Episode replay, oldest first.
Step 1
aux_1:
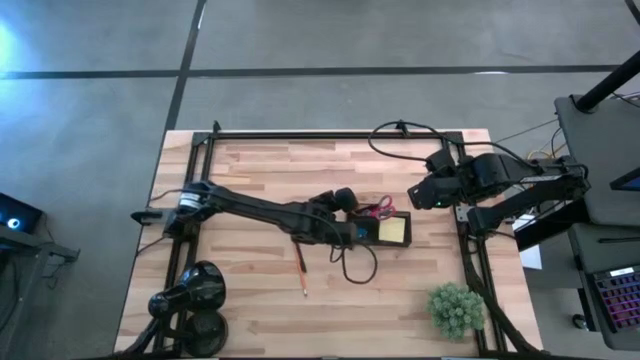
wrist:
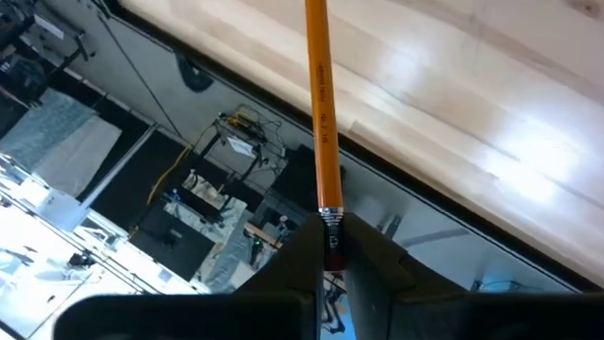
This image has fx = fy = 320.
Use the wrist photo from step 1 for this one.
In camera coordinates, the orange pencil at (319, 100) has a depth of 0.10 m.
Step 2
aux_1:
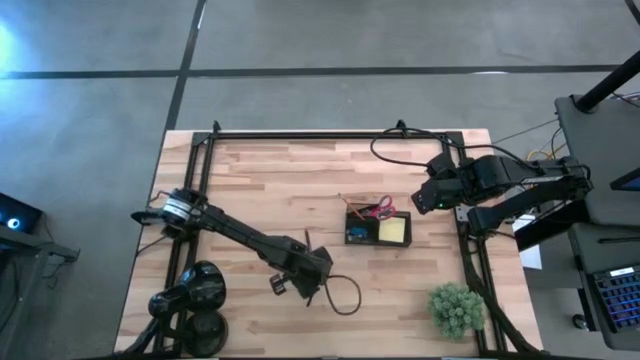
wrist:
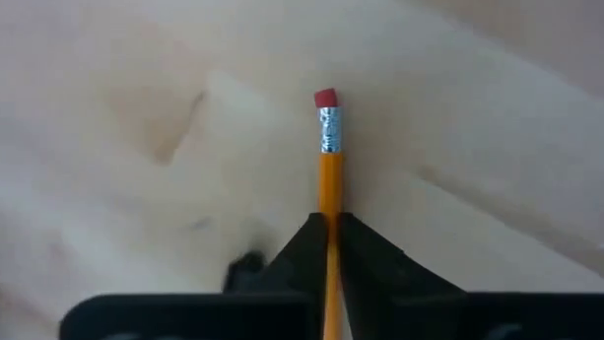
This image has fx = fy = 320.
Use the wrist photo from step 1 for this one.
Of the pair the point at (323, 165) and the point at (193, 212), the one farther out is the point at (193, 212).
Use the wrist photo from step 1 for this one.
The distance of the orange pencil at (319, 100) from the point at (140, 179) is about 4.63 m.
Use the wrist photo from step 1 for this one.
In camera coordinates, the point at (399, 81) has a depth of 0.30 m.
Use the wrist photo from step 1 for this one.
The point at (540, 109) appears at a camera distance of 0.24 m.
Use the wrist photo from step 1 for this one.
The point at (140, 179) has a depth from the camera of 4.21 m.
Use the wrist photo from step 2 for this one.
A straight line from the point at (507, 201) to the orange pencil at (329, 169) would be 0.06 m long.
